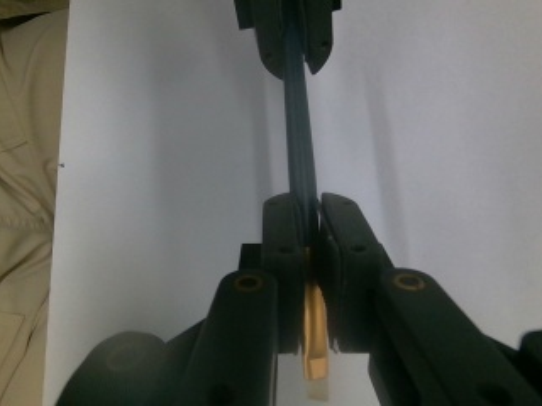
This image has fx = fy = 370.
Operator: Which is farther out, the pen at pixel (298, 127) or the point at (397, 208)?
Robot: The point at (397, 208), it's more distant.
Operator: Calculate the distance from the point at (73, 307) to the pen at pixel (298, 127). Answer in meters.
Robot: About 0.15 meters, straight-line.
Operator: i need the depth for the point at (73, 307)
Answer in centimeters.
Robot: 18 centimeters.
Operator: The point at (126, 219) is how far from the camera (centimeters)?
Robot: The camera is 18 centimeters from the point at (126, 219).
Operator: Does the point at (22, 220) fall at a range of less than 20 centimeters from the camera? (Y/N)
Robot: N.
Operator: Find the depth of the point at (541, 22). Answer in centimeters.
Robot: It's about 18 centimeters away.
